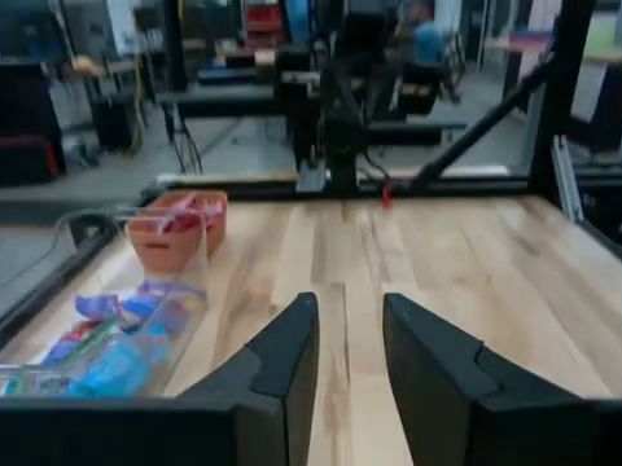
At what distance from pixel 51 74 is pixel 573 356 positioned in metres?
4.835

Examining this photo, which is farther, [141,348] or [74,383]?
[141,348]

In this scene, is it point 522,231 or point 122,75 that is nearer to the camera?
point 522,231

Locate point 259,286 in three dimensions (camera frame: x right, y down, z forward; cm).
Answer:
(-6.4, 6.7, 52.2)

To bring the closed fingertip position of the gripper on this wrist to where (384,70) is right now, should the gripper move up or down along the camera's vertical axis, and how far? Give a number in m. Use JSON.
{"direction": "up", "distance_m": 0.197}

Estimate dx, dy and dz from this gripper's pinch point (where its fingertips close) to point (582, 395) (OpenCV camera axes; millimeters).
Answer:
(218, 117, 238)

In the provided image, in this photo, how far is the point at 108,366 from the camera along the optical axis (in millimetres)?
356

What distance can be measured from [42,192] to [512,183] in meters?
3.791

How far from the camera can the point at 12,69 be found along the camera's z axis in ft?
11.865

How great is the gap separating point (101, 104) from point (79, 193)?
1295 mm

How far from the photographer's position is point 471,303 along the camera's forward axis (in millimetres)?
472

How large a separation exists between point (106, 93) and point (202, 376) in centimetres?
491.3

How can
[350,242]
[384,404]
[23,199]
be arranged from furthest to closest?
1. [23,199]
2. [350,242]
3. [384,404]

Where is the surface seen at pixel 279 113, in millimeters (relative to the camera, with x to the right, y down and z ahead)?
(-82, -310, 1090)

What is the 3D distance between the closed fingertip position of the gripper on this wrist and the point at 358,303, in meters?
0.380

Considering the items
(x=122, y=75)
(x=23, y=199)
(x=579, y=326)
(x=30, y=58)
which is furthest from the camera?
(x=122, y=75)

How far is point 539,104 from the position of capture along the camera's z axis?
70.1 cm

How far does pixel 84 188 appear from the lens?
355.1 centimetres

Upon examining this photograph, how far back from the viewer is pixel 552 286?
49.4cm

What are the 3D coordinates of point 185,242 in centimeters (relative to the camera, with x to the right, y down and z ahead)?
(-16.2, 1.3, 54.4)

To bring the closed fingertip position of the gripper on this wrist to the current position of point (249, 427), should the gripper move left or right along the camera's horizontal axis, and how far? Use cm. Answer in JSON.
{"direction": "left", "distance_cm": 1.6}

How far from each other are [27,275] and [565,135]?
8.434ft

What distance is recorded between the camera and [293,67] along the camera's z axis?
0.472 m

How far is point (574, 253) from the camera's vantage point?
0.566m

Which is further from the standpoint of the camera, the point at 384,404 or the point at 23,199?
the point at 23,199

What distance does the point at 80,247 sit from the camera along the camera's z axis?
1.997 feet

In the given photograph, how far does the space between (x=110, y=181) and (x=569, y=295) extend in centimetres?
381.5
